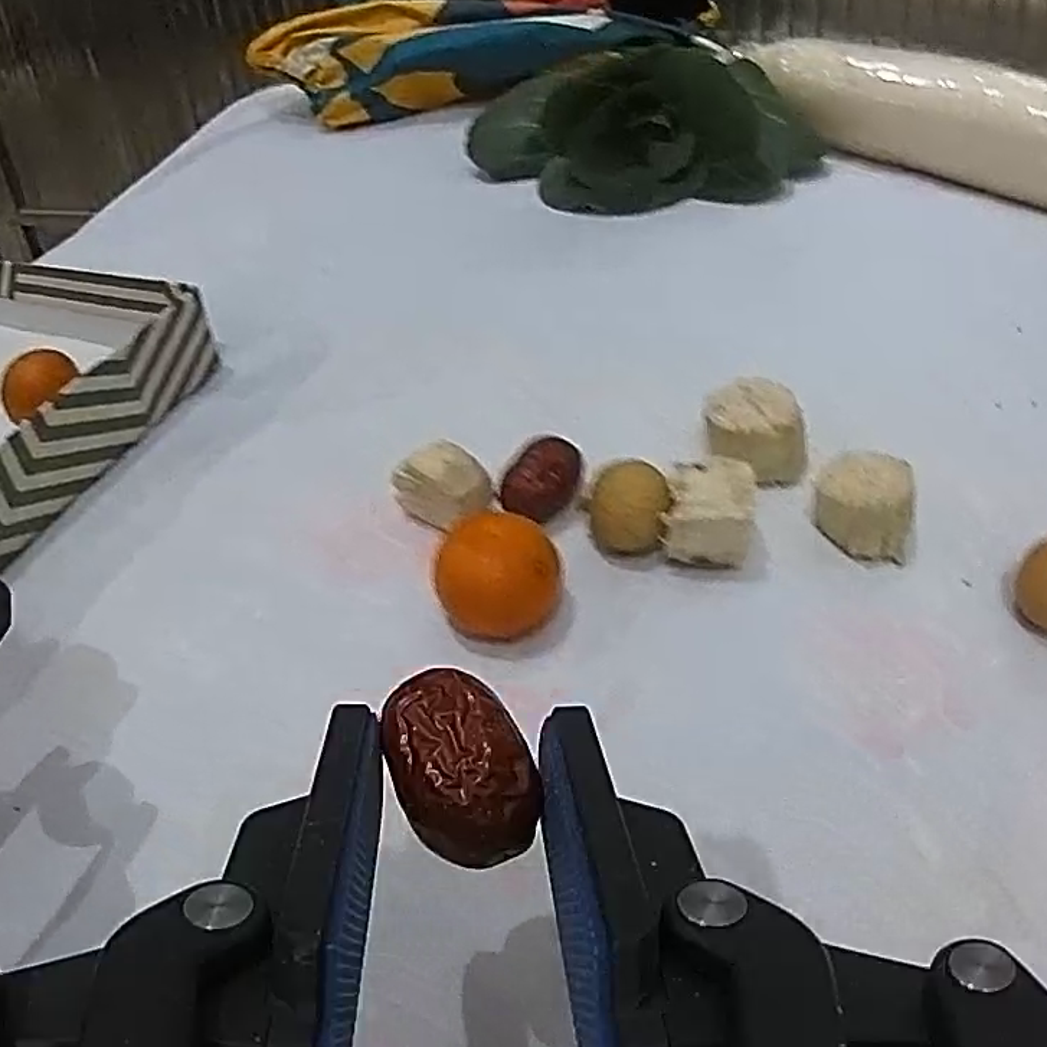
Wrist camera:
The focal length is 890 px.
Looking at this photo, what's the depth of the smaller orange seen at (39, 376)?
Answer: 299 mm
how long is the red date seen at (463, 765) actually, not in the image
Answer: 28 mm
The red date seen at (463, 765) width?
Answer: 18 mm
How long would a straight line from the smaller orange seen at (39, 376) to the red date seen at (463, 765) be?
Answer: 253 mm
